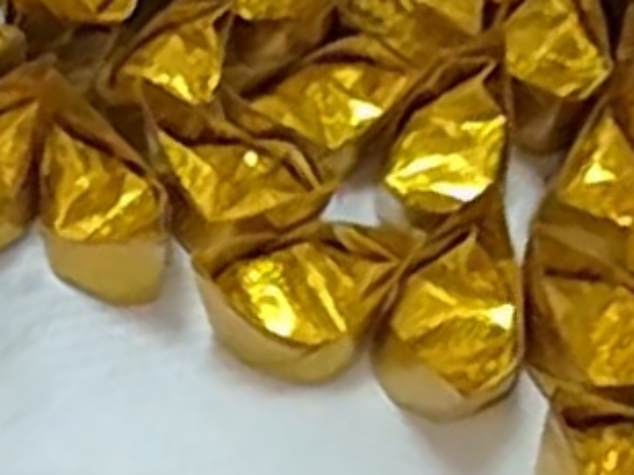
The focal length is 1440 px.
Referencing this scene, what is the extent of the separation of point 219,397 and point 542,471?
84 millimetres

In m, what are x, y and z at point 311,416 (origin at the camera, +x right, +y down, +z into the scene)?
(-0.002, 0.047, 0.385)

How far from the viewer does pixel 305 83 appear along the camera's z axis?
1.323ft

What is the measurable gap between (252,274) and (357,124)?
0.186 ft

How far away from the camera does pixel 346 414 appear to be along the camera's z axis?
1.268 ft

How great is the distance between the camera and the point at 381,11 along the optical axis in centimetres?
41.6

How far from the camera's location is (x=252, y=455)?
1.245 feet

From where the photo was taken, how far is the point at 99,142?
0.392 meters

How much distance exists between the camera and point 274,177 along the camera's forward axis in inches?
15.60

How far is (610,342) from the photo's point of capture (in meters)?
0.384

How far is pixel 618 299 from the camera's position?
0.390 metres

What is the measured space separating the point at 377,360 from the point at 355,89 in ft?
0.250

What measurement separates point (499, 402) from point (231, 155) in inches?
3.75

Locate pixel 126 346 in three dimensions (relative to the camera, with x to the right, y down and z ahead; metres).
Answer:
(-0.052, 0.030, 0.390)

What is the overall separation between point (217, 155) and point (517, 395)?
0.100 m

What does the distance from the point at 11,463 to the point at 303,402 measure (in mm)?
78

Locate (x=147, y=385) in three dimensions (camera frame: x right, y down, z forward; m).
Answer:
(-0.045, 0.040, 0.385)

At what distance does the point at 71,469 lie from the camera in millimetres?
372
